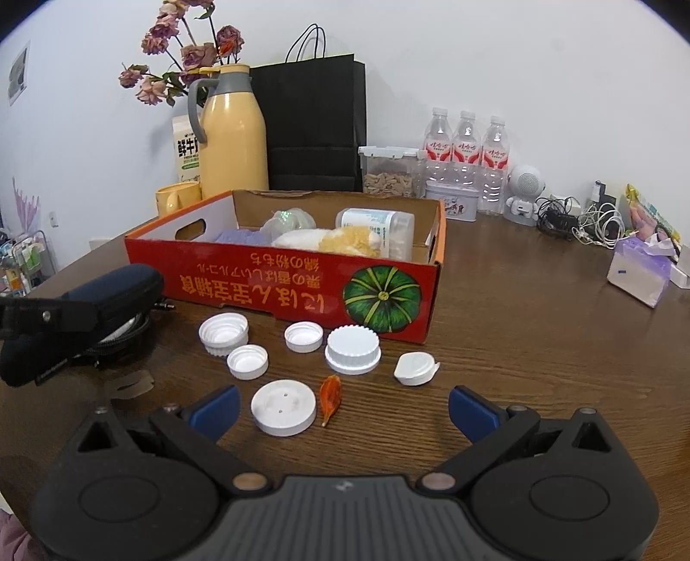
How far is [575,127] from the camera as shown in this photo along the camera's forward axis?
0.497m

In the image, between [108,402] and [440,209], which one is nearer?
[108,402]

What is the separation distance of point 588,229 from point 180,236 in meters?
0.777

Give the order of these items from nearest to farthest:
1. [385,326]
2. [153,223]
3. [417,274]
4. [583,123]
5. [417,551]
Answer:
[417,551] → [417,274] → [385,326] → [153,223] → [583,123]

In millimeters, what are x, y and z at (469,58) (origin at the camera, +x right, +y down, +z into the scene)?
(267, -550, 495)

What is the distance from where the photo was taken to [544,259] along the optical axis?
42.8 cm

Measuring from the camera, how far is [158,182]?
2.775 feet

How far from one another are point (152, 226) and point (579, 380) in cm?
46.5

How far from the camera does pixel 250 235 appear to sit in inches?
17.76

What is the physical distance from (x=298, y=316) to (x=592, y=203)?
70.3 centimetres

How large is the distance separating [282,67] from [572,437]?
0.740 m

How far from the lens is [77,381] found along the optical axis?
0.649 feet

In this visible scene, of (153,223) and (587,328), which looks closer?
(587,328)

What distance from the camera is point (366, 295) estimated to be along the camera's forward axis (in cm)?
23.9

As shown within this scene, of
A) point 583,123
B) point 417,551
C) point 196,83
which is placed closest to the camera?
point 417,551

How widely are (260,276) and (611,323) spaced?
1.247 ft

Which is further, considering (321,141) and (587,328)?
(321,141)

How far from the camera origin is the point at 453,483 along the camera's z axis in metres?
0.056

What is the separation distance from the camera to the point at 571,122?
0.495m

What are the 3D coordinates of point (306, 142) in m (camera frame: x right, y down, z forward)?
(-0.082, -0.348, 0.594)

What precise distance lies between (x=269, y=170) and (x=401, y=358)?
58.1 centimetres

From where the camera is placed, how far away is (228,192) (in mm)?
456

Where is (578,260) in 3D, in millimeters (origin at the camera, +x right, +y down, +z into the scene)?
(397, -87, 438)
